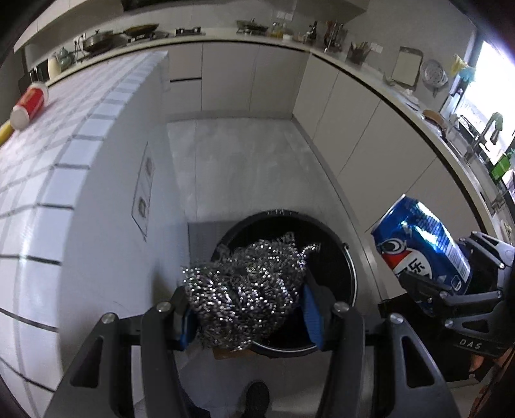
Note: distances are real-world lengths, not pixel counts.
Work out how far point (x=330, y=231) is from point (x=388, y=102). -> 0.883 m
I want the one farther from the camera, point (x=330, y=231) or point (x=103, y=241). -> point (x=330, y=231)
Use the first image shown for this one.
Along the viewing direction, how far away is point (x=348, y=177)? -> 1.145 m
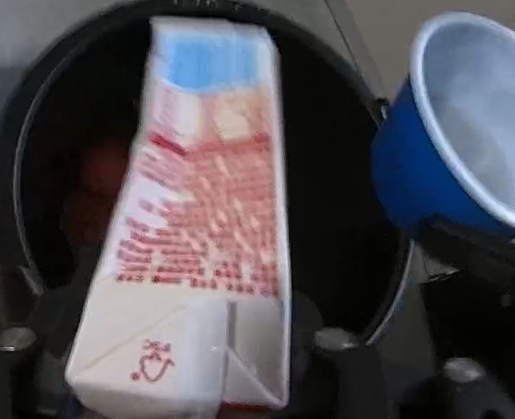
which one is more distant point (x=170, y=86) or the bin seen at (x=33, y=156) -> the bin seen at (x=33, y=156)
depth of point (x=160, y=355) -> 0.071 m
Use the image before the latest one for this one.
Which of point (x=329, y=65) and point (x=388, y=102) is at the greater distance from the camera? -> point (x=329, y=65)
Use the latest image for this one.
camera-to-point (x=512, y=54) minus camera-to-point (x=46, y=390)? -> 0.085 m
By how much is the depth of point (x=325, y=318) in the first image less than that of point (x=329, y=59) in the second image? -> 0.210 m
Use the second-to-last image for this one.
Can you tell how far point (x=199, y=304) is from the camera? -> 0.081 m
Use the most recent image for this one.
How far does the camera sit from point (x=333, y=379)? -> 0.075 m
